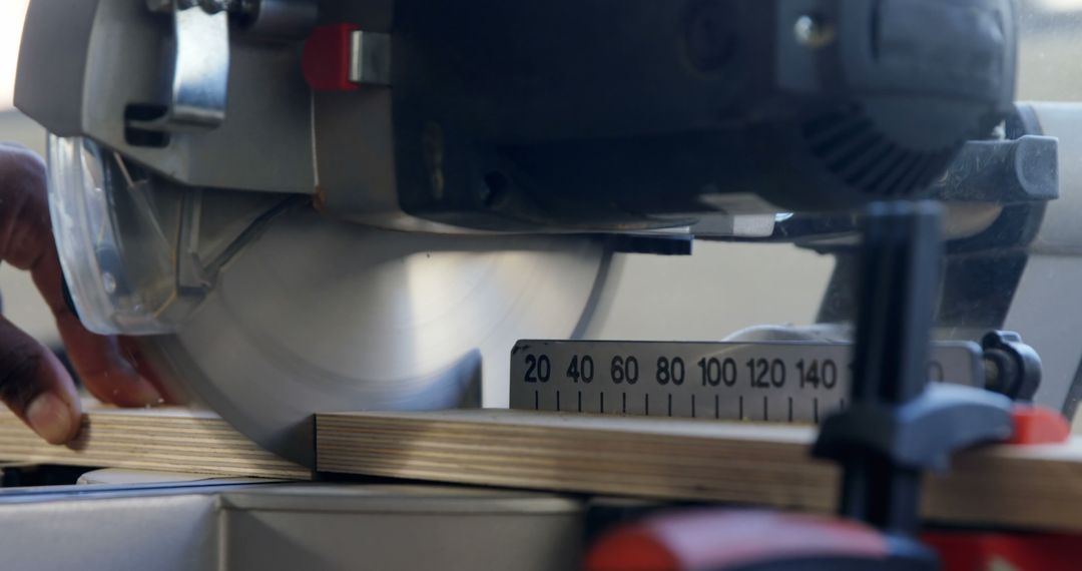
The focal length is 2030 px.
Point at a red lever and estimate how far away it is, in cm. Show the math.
Position in the image: (329, 57)
Edges: (325, 90), (334, 24)
Span in pixels = √((334 − 325)² + (90 − 24)²) = 67 px
Actual span ≈ 2.8 cm
Depth = focal length × actual span ÷ span in pixels = 2030 × 2.8 ÷ 67 = 84.8 cm
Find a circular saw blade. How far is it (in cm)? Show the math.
Position in the image: (374, 324)
Edges: (156, 363), (604, 274)
Span in pixels = √((604 − 156)² + (363 − 274)²) = 457 px
Actual span ≈ 20.8 cm
Depth = focal length × actual span ÷ span in pixels = 2030 × 20.8 ÷ 457 = 92.4 cm
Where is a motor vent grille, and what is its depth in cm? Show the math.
Position in the image: (870, 155)
Edges: (802, 129), (933, 178)
Span in pixels = √((933 − 802)² + (178 − 129)²) = 140 px
Actual span ≈ 5.1 cm
Depth = focal length × actual span ÷ span in pixels = 2030 × 5.1 ÷ 140 = 74.0 cm
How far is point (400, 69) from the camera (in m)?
0.86
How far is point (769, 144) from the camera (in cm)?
74.4
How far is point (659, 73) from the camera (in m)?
0.76
